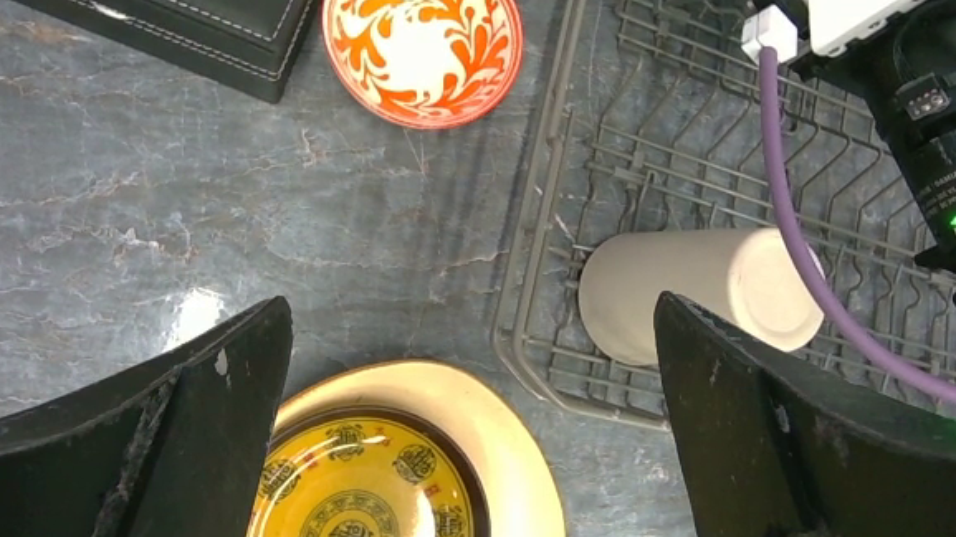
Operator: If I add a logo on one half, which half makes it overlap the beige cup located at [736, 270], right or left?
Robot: right
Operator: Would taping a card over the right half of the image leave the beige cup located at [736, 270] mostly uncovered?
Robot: no
